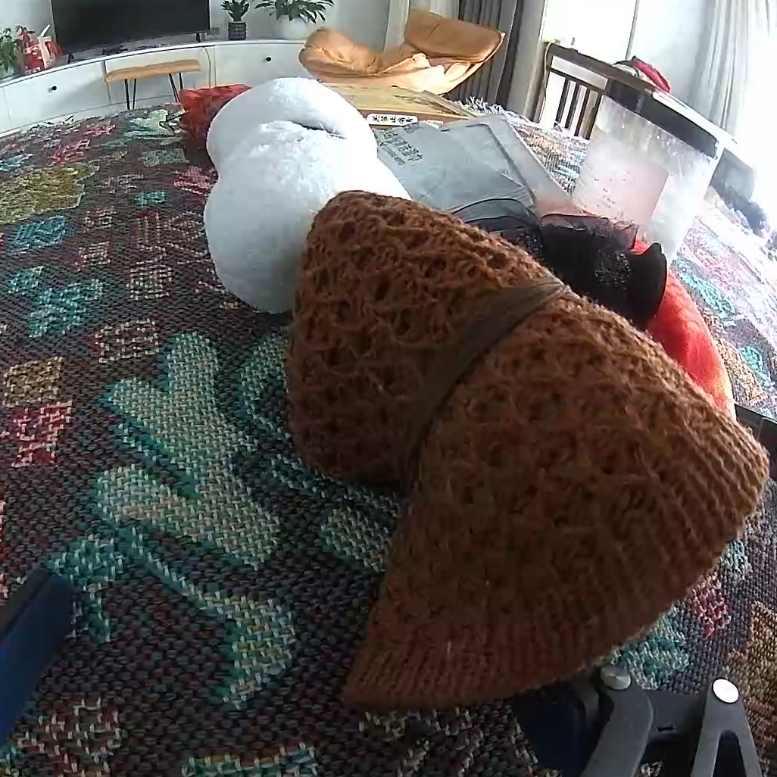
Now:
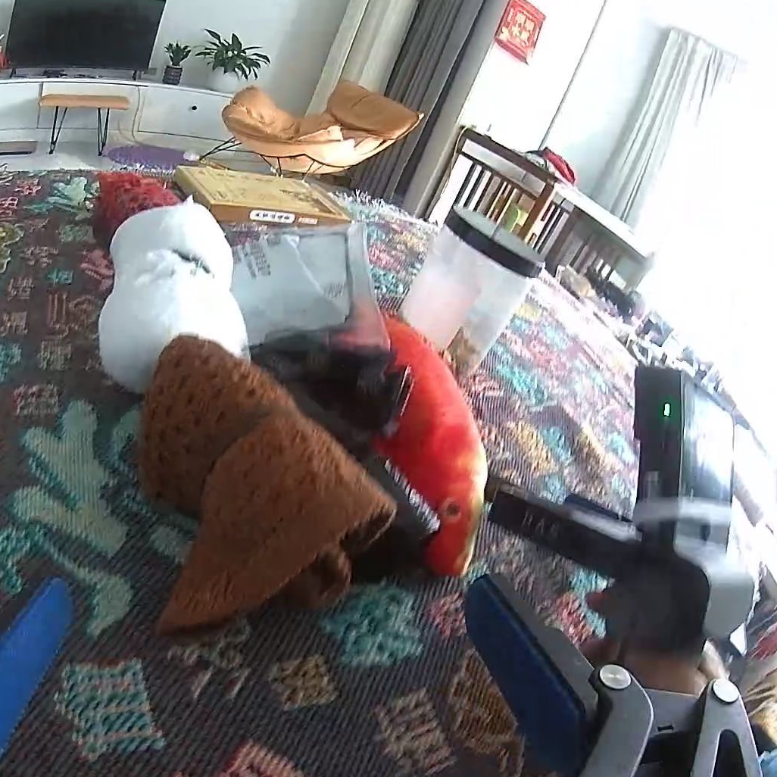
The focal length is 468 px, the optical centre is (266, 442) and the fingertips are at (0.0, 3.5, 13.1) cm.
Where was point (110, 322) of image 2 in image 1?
[222, 212]
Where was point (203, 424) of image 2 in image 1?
[414, 326]
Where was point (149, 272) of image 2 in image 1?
[267, 143]
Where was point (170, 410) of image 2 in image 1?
[344, 311]
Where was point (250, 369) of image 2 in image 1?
[477, 230]
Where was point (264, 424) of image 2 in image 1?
[546, 311]
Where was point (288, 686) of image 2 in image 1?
[535, 752]
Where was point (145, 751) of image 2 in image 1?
out of view
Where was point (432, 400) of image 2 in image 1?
[669, 301]
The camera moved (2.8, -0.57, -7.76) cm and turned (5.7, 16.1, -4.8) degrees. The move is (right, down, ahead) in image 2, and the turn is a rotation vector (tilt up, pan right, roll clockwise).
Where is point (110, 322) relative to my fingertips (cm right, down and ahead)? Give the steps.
Same point in image 1: (222, 212)
Lens distortion: too large to triangulate
Estimated depth ≈ 21.7 cm
Right of the camera ≈ -7.7 cm
Down from the camera ≈ -6.0 cm
Offset = (right, down, depth) - fingertips = (-7.7, -6.0, 21.7) - (0.0, 3.5, 13.1) = (-7.7, -9.5, 8.6) cm
Would closing now pinch that exact spot? no
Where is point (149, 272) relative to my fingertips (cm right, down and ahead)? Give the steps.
Same point in image 1: (267, 143)
Lens distortion: too large to triangulate
Estimated depth ≈ 22.7 cm
Right of the camera ≈ -6.1 cm
Down from the camera ≈ -8.9 cm
Offset = (right, down, depth) - fingertips = (-6.1, -8.9, 22.7) - (0.0, 3.5, 13.1) = (-6.1, -12.4, 9.6) cm
Would closing now pinch that exact spot? no
